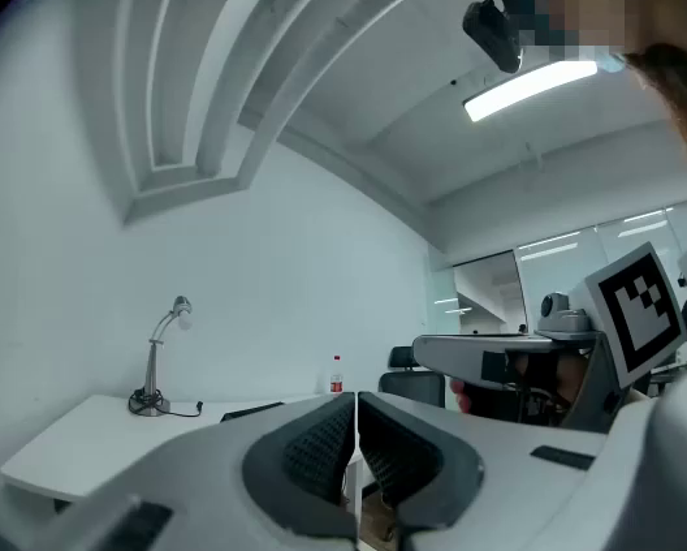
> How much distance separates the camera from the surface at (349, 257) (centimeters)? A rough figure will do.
About 142 cm.
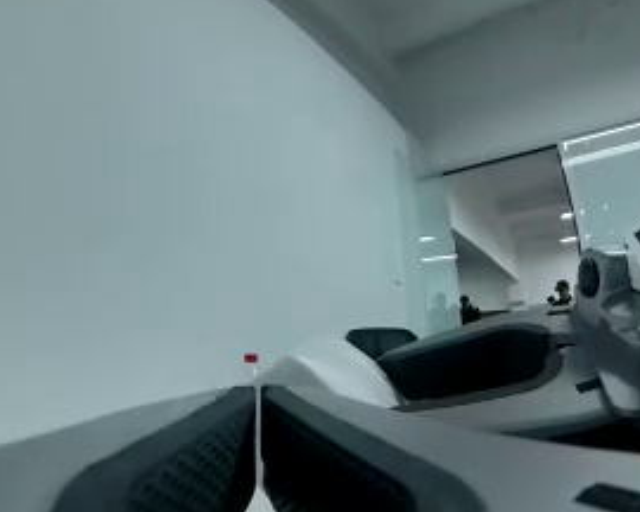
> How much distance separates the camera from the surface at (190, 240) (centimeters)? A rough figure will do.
About 86 cm.
